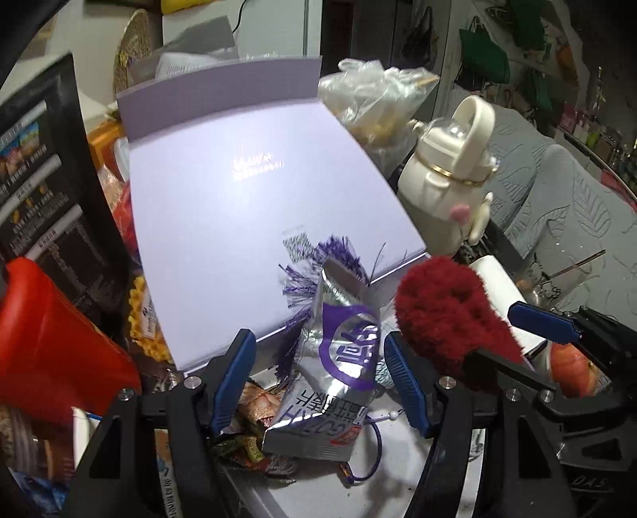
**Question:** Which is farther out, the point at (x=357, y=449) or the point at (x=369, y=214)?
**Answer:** point at (x=369, y=214)

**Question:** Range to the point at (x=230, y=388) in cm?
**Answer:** 7.9

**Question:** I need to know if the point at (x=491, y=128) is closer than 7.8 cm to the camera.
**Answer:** no

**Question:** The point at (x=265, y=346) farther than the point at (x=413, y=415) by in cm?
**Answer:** 8.6

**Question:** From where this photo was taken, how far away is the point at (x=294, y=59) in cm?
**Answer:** 18.9

